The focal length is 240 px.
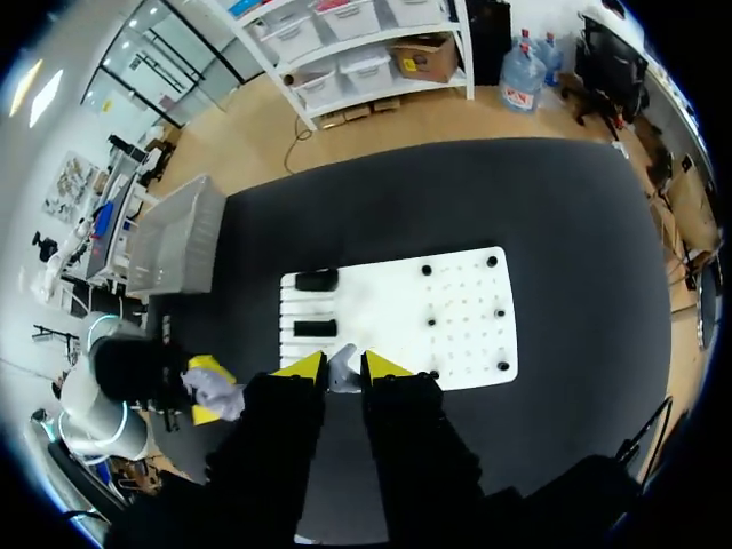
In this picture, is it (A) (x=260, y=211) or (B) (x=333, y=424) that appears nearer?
(B) (x=333, y=424)

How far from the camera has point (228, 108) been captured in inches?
89.77

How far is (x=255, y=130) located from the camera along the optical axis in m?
1.82

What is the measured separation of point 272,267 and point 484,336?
0.31 metres

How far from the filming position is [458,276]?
25.9cm

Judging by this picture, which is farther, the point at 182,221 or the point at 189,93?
the point at 189,93

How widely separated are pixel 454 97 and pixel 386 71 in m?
0.51

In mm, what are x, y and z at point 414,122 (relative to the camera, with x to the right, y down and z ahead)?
(384, -886, 1267)

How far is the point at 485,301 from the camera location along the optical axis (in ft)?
0.79

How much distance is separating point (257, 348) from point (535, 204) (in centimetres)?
44.6

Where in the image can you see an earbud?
(341, 368)

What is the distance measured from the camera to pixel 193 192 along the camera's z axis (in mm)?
433

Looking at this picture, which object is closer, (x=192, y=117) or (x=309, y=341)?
(x=309, y=341)

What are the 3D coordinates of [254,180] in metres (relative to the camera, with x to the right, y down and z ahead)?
(-0.715, -0.636, 1.596)

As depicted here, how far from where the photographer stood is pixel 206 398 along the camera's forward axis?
5.54 inches

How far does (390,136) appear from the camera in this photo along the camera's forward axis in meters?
1.30

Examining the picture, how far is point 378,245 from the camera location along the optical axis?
312 mm

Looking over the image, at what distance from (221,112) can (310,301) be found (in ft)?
10.79
